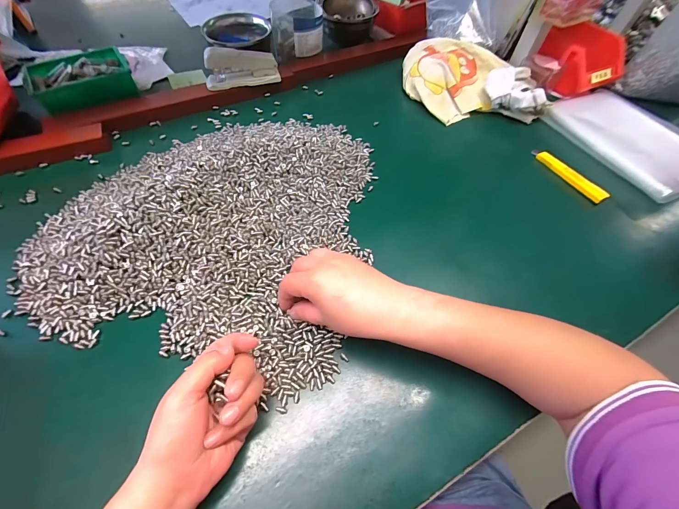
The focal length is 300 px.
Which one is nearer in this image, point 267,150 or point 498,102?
point 267,150

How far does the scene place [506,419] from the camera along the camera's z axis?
27.4 centimetres

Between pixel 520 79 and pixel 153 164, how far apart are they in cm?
62.9

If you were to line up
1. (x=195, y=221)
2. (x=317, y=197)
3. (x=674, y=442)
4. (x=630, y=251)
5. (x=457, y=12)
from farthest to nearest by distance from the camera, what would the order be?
(x=457, y=12) > (x=630, y=251) > (x=317, y=197) > (x=195, y=221) > (x=674, y=442)

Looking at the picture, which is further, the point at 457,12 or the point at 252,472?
the point at 457,12

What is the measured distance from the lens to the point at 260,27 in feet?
1.937

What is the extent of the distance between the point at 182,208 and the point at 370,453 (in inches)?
13.07

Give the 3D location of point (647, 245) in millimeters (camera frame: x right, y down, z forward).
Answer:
(459, -14, 451)

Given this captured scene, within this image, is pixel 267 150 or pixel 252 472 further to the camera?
pixel 267 150

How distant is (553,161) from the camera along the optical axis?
472 millimetres

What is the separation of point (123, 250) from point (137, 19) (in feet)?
2.354

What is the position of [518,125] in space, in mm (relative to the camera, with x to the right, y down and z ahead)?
(336, -243, 568)

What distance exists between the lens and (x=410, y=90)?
1.865 feet

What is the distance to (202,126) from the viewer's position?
51.0 centimetres

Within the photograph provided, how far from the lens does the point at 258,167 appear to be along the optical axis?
16.86 inches

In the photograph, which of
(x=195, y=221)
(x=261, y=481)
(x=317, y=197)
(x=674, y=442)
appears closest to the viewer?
(x=674, y=442)

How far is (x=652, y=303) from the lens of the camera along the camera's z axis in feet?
1.601

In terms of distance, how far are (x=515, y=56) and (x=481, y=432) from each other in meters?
0.666

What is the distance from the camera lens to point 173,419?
0.210 meters

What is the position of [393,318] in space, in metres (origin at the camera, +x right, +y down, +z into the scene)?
(0.046, 0.054, 0.254)

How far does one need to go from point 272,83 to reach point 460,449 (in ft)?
1.975

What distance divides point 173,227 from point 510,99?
57.0 cm

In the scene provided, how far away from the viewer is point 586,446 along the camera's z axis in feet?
0.747
